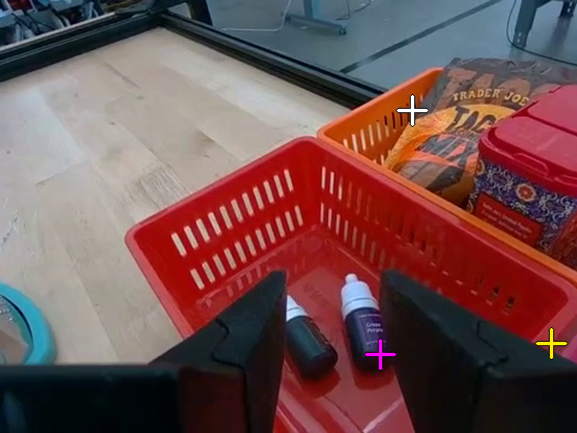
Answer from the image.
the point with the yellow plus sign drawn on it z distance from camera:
117 mm
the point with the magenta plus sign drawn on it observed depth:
162 mm
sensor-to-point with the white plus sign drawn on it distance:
255 mm
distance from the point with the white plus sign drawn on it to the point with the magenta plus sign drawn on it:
164 mm
